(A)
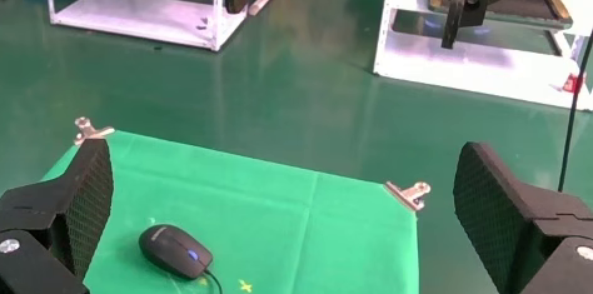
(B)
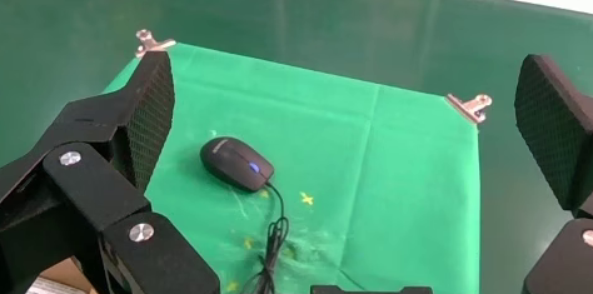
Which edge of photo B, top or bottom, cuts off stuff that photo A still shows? top
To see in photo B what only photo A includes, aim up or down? up
